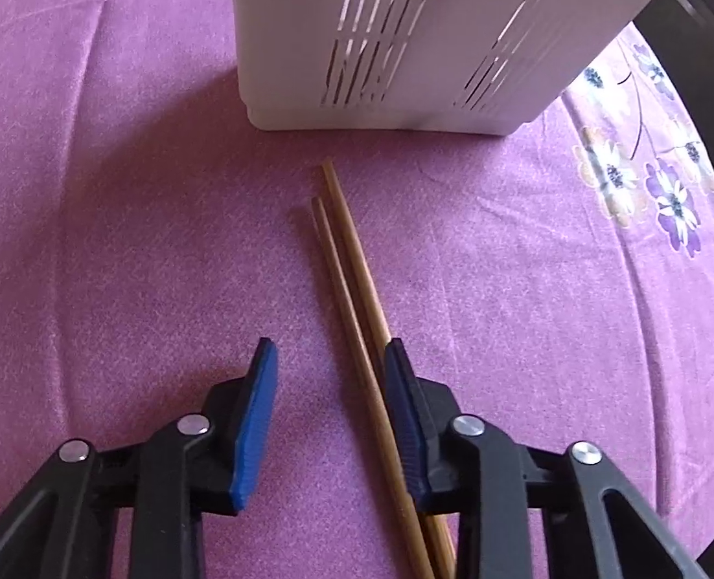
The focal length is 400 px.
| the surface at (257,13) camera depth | 88 millimeters |
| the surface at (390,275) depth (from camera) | 151 millimeters |
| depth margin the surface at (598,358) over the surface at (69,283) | 42 millimeters |
